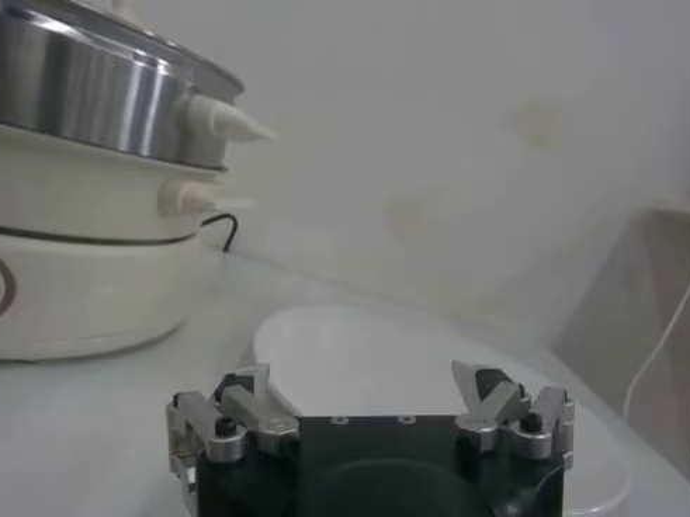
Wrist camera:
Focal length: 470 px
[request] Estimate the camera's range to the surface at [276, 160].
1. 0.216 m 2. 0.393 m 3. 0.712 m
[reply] 3
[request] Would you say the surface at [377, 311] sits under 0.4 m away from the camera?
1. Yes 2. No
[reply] 2
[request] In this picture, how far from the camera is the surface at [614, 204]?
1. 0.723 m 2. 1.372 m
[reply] 1
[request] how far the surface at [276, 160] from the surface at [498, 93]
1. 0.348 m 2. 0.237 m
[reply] 1
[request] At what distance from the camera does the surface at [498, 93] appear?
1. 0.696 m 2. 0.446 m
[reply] 1
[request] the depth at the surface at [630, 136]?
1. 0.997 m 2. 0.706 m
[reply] 2
